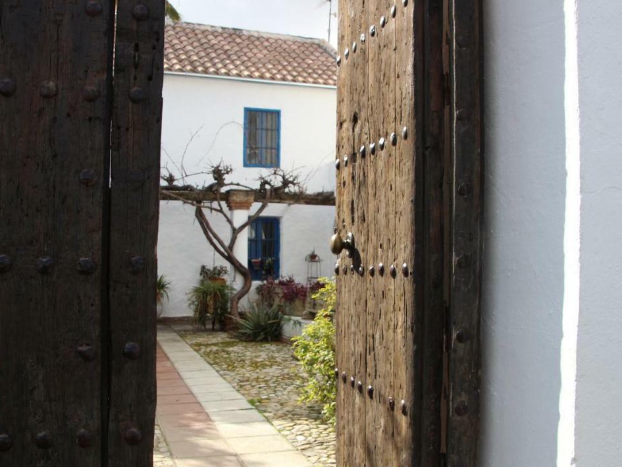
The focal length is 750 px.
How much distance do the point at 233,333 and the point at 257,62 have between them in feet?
21.1

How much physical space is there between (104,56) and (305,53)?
15.2 meters

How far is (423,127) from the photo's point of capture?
2.51 metres

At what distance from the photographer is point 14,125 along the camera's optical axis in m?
1.86

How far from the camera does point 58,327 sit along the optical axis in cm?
188

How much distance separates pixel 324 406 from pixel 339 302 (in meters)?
2.46

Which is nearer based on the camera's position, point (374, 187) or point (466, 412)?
point (466, 412)

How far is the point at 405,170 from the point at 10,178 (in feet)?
4.28

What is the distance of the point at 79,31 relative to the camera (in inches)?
74.7

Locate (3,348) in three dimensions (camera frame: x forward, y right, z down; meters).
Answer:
(1.84, -0.76, 0.28)

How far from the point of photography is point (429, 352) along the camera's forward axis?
2.49 m

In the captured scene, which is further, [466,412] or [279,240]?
[279,240]

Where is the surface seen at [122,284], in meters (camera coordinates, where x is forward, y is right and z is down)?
(1.90, -0.48, 0.13)

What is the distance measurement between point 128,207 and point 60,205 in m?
0.16

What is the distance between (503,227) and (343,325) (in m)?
1.09

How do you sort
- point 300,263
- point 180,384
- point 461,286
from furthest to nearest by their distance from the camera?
point 300,263, point 180,384, point 461,286

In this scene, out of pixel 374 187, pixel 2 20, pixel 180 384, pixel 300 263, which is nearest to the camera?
pixel 2 20

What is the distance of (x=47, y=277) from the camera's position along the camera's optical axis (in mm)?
1869

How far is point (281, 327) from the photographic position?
449 inches

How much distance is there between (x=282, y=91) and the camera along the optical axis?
15.3 m

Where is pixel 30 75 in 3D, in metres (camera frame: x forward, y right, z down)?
(1.86, -0.70, -0.40)

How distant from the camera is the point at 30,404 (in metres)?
1.86
